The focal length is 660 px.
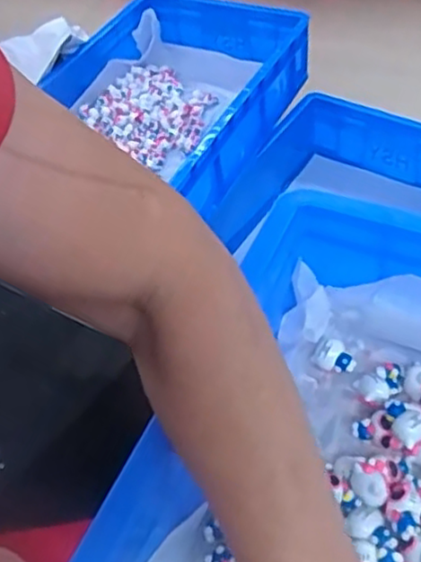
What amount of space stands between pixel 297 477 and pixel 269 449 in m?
0.019

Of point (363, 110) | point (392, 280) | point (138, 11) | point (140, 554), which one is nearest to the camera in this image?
point (140, 554)

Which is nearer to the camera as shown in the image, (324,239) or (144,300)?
(144,300)

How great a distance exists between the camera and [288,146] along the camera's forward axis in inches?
57.74

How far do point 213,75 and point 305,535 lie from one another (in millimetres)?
1359

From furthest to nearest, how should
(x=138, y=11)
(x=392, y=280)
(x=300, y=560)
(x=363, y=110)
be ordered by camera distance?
(x=138, y=11) → (x=363, y=110) → (x=392, y=280) → (x=300, y=560)

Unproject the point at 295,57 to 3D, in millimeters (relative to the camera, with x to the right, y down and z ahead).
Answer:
(186, -486, 1390)

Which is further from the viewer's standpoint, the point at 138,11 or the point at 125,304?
the point at 138,11

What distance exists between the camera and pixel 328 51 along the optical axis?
5.593 ft

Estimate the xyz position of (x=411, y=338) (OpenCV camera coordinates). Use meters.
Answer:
(0.152, 0.043, 0.492)

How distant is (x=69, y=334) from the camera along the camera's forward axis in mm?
510

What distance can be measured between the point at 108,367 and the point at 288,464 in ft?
0.720

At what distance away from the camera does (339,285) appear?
0.520 m

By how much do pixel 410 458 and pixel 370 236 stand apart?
159mm

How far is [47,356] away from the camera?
47.2 cm

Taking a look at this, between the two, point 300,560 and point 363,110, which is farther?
point 363,110

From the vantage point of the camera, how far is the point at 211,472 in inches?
12.57

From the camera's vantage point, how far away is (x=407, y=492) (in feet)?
1.406

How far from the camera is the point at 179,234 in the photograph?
0.318 meters

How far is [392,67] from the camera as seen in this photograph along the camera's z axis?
168.2 centimetres

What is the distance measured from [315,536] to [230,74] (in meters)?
1.339

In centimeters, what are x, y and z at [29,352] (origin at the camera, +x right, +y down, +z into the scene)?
(-12.3, 4.8, 46.6)

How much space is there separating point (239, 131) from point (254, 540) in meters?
1.016
